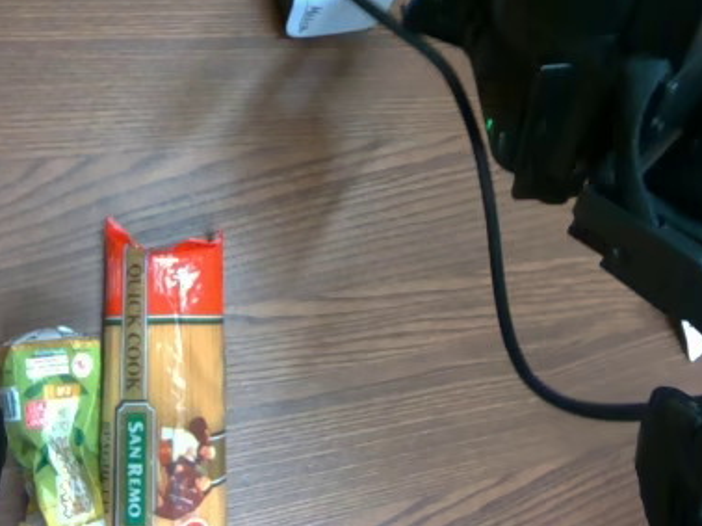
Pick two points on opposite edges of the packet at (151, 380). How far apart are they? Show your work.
True size ≈ 7.5 cm
Opposite edges: (104, 380), (223, 380)
Size in the image = 223 − 104 = 119 px
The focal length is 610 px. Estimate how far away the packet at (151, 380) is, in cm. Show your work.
Distance = focal length × true size ÷ size in the image = 610 × 7.5 ÷ 119 = 38.4 cm
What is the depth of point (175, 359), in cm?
38.5
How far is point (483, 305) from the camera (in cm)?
50.6
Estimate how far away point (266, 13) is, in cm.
50.0
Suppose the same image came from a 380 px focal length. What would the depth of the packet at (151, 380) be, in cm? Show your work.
Distance = focal length × true size ÷ size in the image = 380 × 7.5 ÷ 119 = 23.9 cm
